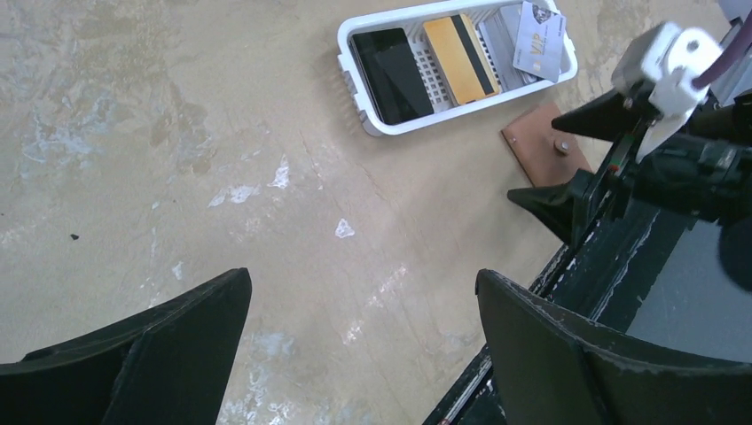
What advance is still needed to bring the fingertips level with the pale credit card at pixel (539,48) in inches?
12.8 inches
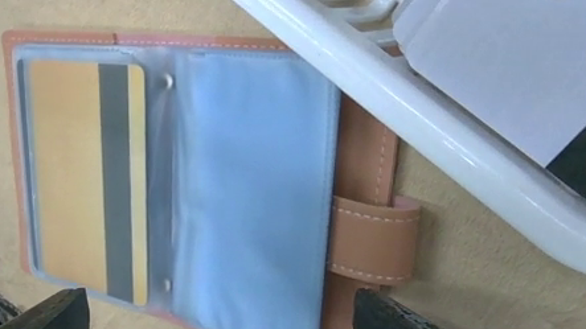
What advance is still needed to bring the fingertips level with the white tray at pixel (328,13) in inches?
1.5 inches
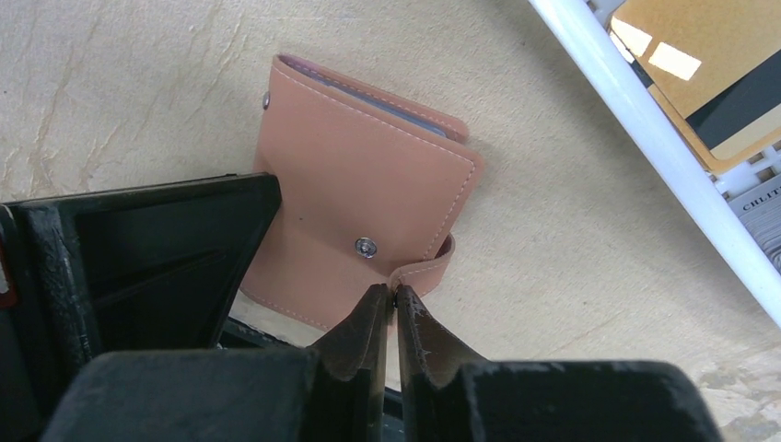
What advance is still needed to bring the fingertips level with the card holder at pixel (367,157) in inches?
1.2 inches
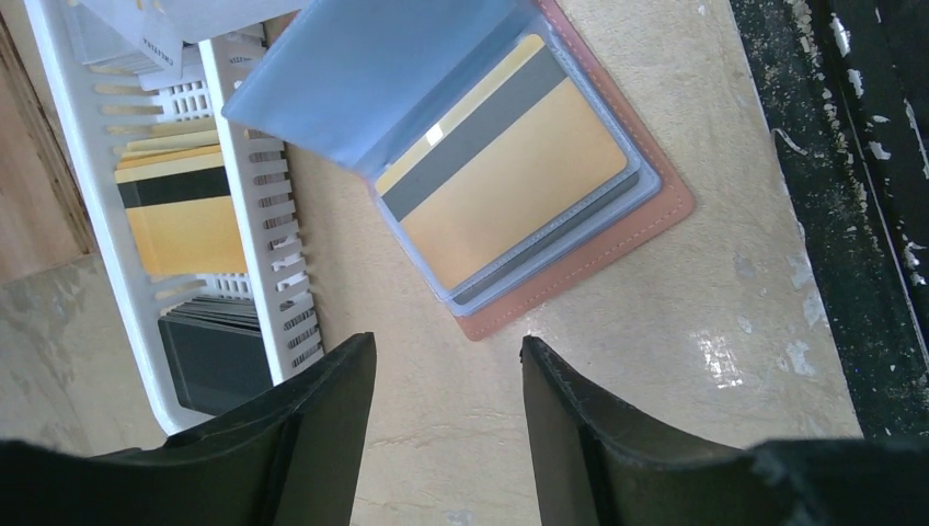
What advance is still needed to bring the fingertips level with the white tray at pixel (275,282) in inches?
2.1 inches
